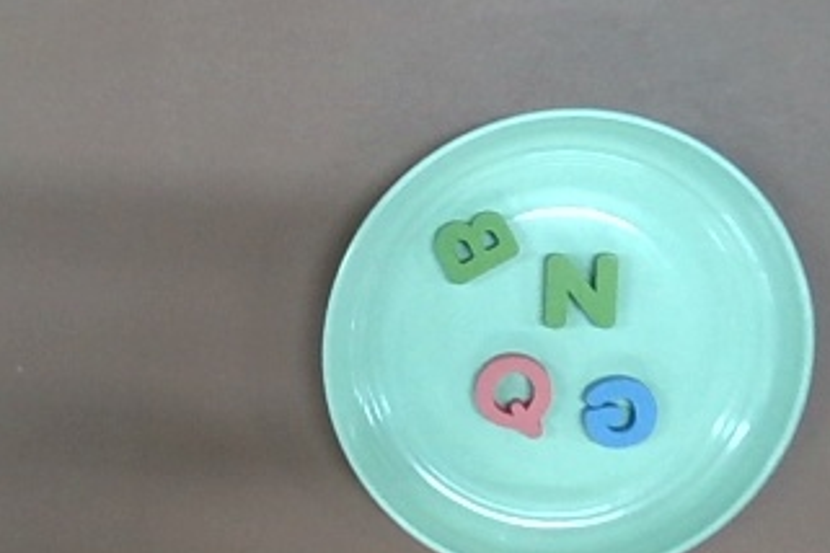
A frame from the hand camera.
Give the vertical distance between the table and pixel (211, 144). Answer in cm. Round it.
0
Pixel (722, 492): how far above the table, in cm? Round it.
2
